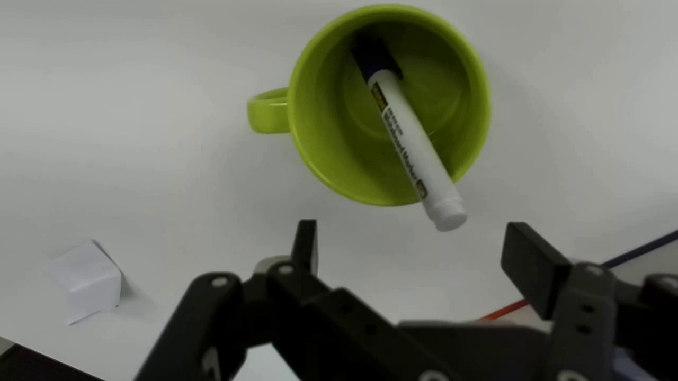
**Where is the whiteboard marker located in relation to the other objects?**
Inside the green mug.

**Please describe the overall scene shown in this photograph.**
The photograph looks down on a white surface holding a green mug with a white, dark-capped marker in it. A crumpled or folded piece of white paper lies toward the lower left. Black gripper fingers appear along the lower edge, and red and dark strips are partly visible at the lower right.

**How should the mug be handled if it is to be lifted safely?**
Grip it securely by its handle or rim and keep it upright so that its contents do not fall out.

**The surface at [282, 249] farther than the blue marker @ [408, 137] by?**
15.1 cm

